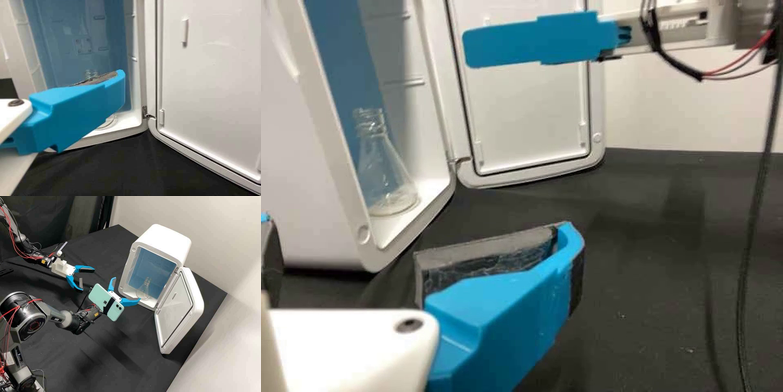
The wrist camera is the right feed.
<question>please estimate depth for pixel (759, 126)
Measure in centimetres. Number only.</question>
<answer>63.0</answer>
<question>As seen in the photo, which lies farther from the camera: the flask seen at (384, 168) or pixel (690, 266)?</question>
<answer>flask seen at (384, 168)</answer>
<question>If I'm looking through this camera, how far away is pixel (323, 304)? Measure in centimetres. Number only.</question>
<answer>37.7</answer>
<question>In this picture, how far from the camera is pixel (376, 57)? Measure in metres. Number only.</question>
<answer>0.532</answer>
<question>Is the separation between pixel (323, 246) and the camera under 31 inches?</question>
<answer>Yes</answer>
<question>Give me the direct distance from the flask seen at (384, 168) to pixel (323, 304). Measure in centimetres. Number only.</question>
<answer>19.5</answer>
